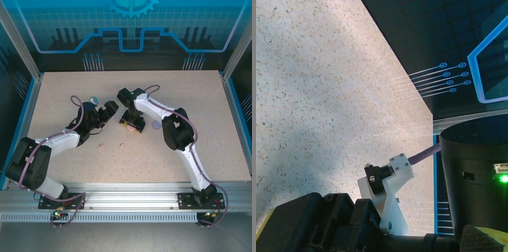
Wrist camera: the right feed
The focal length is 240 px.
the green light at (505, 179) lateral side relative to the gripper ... Right.
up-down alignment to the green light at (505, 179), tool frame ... Up by 18 millimetres.
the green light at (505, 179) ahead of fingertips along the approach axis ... 15 millimetres.
